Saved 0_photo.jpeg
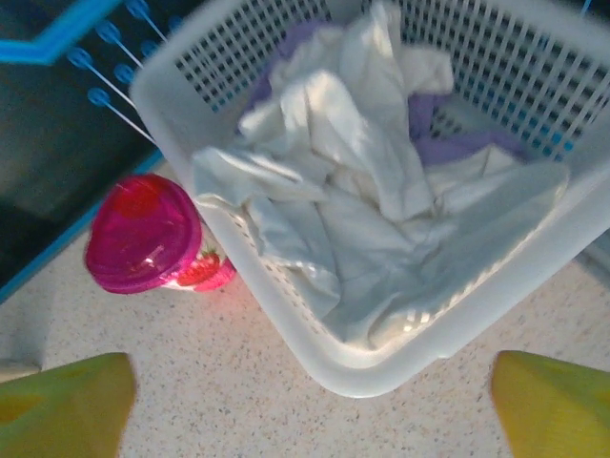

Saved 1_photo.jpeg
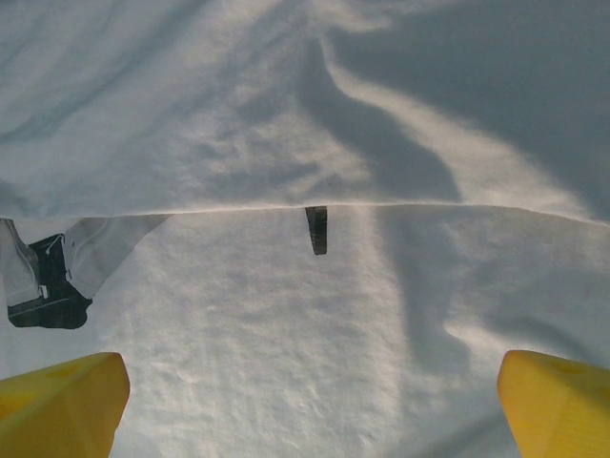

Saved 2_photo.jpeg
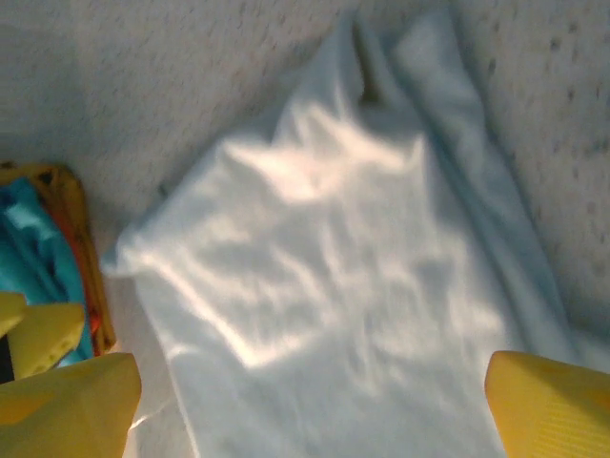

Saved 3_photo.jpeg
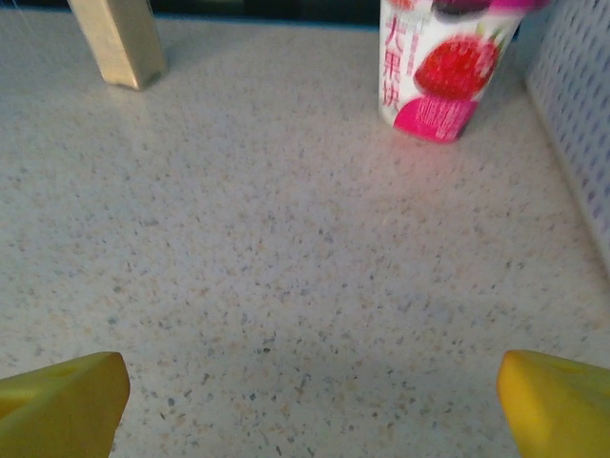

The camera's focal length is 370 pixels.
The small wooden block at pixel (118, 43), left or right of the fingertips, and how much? 15.0 cm to the left
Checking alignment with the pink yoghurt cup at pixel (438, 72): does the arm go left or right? right
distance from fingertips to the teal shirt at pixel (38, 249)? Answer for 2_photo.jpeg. 35.8 cm
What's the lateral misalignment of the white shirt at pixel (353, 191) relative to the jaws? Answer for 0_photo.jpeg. 3.4 cm to the right
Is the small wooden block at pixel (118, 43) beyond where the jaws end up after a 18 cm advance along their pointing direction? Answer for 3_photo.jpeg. yes
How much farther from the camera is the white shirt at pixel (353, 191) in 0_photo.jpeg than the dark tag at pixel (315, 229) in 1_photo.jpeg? 11.3 cm
